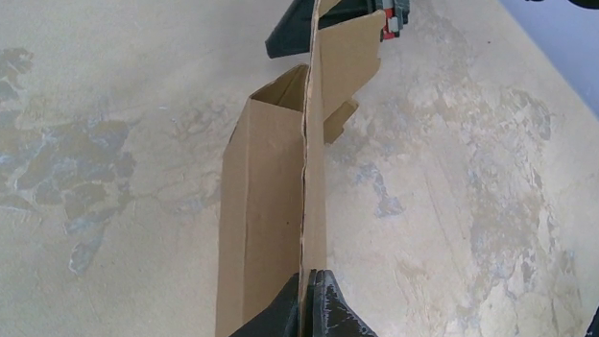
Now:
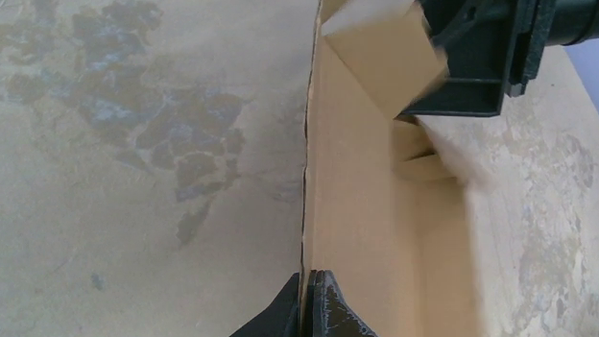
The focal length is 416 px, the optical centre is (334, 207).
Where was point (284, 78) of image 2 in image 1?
[173, 93]
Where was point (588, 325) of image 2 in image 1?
[564, 284]
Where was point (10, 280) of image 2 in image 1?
out of view
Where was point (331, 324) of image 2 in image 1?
on the gripper
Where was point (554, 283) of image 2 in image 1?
[516, 247]
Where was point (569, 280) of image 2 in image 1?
[534, 241]
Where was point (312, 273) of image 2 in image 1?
on the gripper
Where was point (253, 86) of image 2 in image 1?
[139, 108]
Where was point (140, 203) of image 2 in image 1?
[28, 242]
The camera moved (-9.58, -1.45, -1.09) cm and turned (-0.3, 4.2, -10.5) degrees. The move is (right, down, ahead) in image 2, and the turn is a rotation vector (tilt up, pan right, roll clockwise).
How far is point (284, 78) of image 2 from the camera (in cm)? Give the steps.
Match in image 1: (173, 93)
Lens distortion: small
With the camera's turn undone = (173, 93) rotated by (0.3, -4.2, 10.5) degrees = (162, 56)
Shift in x = 162 - 284 = -122 px
Pixels from centre = 162 - 334 = -172 px
Depth = (focal length · move right - pixels from centre · move ahead) / shift = (416 · (-9.58) - (-172) · (-1.09)) / (-122) = (-3985.28 - 187.48) / (-122) = -4172.76 / (-122) = 34.2 cm
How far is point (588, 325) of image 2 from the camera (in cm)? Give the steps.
Match in image 1: (564, 284)
Lens distortion: small
With the camera's turn undone = (564, 284) rotated by (0.3, -4.2, 10.5) degrees = (509, 316)
Shift in x = 509 - 588 = -79 px
Pixels from centre = 509 - 334 = 175 px
Depth = (focal length · move right - pixels from centre · move ahead) / shift = (416 · (-9.58) - 175 · (-1.09)) / (-79) = (-3985.28 - (-190.75)) / (-79) = -3794.53 / (-79) = 48.0 cm
